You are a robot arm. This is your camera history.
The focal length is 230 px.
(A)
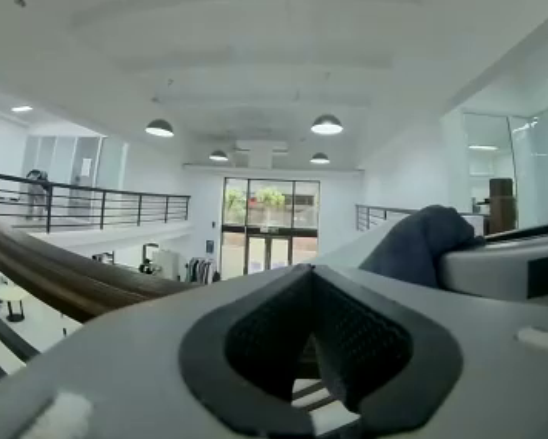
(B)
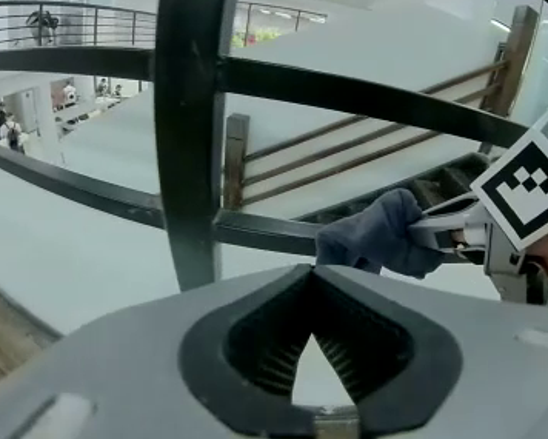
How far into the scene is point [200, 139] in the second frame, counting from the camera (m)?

0.21 metres

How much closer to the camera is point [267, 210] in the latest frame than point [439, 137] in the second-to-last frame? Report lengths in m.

0.36 metres

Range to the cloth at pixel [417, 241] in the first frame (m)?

0.13 metres

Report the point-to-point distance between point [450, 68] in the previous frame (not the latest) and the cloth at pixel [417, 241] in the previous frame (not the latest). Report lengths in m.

2.61 metres

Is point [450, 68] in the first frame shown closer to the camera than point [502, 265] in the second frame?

no

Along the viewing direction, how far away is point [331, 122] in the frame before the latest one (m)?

3.28 metres

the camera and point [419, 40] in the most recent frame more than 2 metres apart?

no

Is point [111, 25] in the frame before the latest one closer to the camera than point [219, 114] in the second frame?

no

